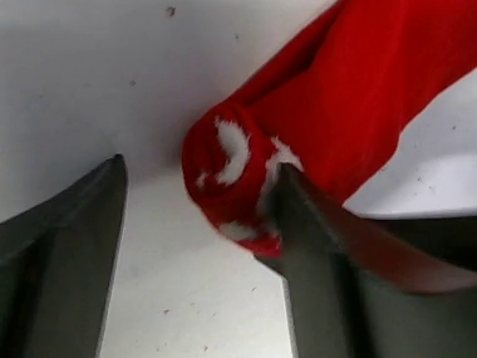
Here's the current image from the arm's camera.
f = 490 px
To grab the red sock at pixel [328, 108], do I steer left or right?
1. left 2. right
2. right

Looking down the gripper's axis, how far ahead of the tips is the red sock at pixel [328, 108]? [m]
0.028m

